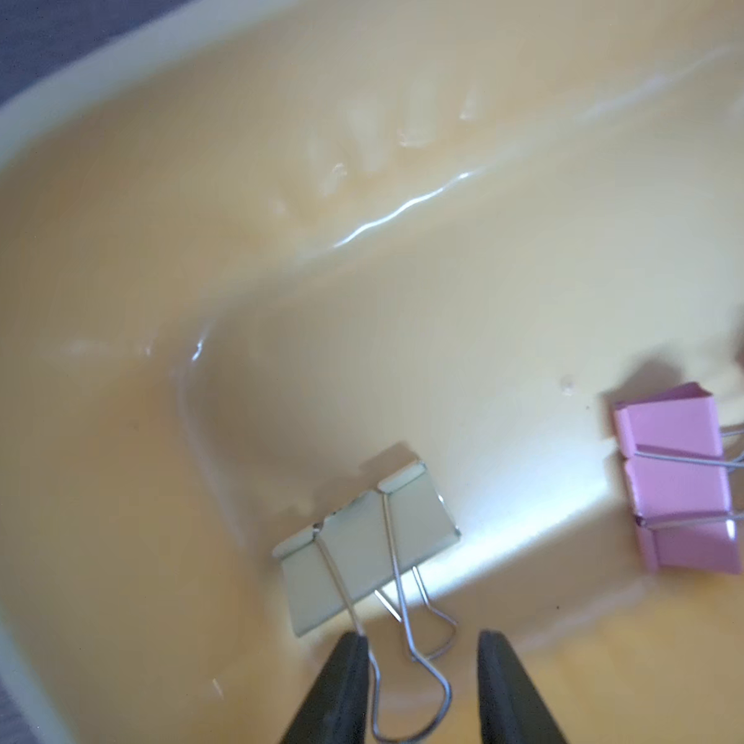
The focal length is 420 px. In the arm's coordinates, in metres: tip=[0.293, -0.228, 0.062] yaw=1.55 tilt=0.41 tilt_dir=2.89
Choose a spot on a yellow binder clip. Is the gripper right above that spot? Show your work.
Yellow binder clip: pixel (369, 547)
Going straight down, the gripper lands at: (408, 577)
Offset right in the image ≈ -0.011 m
Offset up in the image ≈ 0.007 m
Image right, in the arm's axes = (cos(yaw), sin(yaw)) = (cos(1.55), sin(1.55)) = (0.021, 1.000)
Image up, in the arm's axes = (-sin(yaw), cos(yaw)) = (-1.000, 0.021)
Move = offset right × image right + offset up × image up = -0.011 × (0.021, 1.000) + 0.007 × (-1.000, 0.021) = (-0.007, -0.011) m
Goal = tip + move = (0.293, -0.228) + (-0.007, -0.011) = (0.286, -0.239) m
Distance to move = √((-0.007)² + (-0.011)²) = 0.013 m
Lined up (within 0.02 m)? 0.013 < 0.02, so yes
